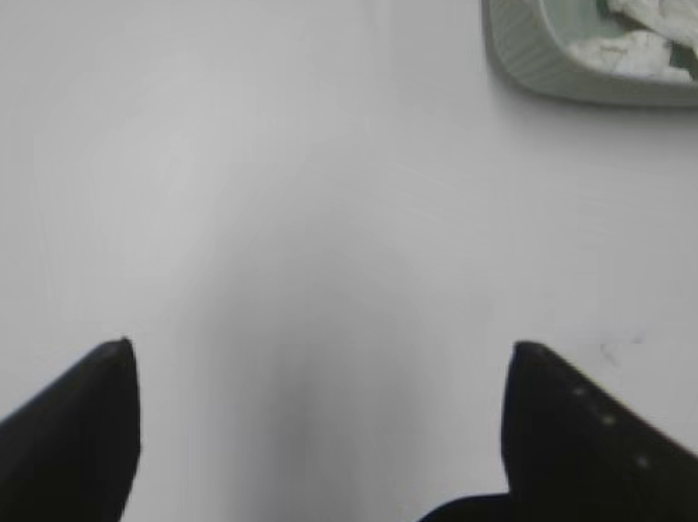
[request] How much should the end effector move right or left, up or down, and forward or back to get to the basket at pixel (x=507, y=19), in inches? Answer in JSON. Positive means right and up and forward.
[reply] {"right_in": 3.8, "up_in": 1.6, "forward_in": 10.5}
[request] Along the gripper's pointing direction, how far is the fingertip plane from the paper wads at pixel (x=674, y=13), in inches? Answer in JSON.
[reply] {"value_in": 11.3}
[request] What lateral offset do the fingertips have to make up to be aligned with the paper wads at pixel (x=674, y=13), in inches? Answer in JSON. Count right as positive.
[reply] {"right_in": 7.5}
